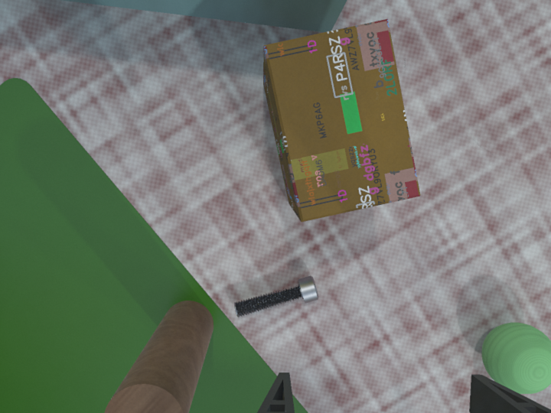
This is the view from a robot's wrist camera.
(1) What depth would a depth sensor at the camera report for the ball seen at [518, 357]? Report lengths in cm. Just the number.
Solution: 20.8
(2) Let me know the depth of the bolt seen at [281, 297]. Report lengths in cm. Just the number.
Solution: 22.4
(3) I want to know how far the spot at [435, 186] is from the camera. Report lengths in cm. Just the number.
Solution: 23.0
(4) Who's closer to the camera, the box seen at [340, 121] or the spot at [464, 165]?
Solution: box seen at [340, 121]
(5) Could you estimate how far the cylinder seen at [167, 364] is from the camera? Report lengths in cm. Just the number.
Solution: 15.9
